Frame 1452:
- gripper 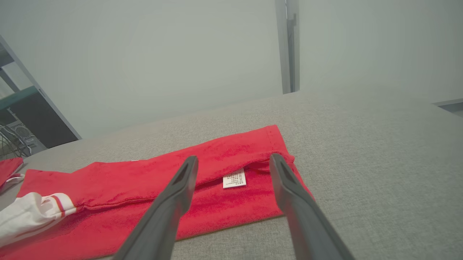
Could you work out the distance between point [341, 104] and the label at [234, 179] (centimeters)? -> 25.0 cm.
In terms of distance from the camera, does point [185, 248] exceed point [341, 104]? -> No.
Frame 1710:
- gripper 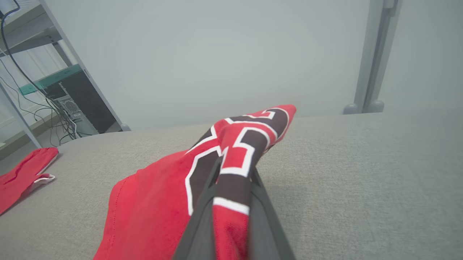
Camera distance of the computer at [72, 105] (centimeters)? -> 123.6 cm.
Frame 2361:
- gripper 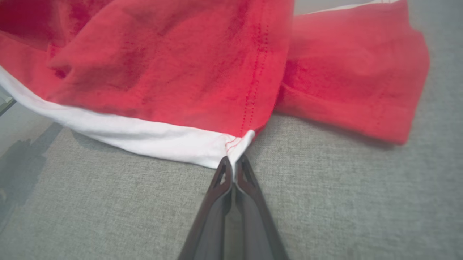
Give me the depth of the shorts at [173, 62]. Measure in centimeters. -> 10.9 cm.
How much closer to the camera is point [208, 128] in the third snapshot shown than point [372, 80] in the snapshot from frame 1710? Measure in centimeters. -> 38.9 cm.
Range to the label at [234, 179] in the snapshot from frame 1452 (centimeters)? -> 19.7 cm.
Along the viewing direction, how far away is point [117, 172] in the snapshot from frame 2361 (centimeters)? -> 13.7 cm.
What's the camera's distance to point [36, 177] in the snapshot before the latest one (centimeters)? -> 31.6 cm.
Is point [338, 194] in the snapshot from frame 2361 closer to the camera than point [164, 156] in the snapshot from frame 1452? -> Yes.
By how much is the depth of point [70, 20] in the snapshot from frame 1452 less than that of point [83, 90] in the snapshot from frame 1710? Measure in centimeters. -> 74.8 cm.
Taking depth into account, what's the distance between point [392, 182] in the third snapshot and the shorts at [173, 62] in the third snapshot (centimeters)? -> 13.0 cm.
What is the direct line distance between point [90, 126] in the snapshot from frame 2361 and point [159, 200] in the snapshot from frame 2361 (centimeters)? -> 7.6 cm.
